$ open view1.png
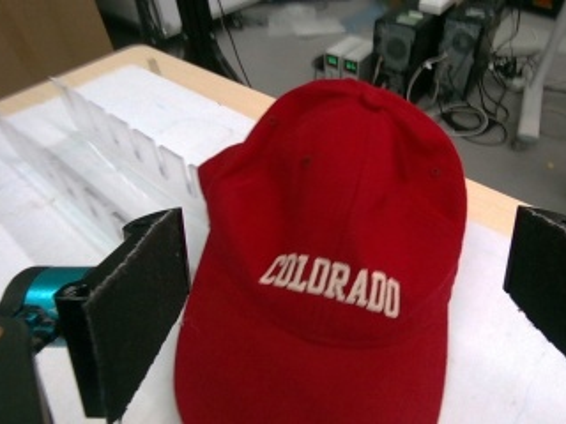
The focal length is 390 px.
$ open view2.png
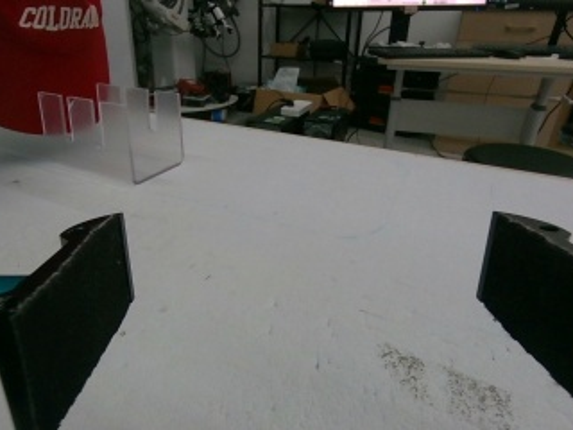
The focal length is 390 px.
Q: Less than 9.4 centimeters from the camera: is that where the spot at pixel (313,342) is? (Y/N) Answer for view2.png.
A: N.
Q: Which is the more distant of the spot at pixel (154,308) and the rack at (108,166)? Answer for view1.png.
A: The rack at (108,166).
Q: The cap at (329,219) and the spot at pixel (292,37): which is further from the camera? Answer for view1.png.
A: The spot at pixel (292,37).
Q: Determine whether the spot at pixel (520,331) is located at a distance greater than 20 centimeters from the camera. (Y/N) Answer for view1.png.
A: Y.
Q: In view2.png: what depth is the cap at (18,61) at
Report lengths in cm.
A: 31.2 centimeters.
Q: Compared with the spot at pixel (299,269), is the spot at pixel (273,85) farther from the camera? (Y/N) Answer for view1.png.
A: Y.
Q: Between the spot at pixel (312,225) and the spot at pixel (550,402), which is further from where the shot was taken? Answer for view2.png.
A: The spot at pixel (312,225).
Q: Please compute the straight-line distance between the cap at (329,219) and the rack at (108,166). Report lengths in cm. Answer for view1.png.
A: 28.5 centimeters.
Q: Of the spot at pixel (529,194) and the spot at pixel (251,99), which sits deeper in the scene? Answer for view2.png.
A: The spot at pixel (251,99).
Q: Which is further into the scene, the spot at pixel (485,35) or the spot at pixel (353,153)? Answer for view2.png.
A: The spot at pixel (485,35).
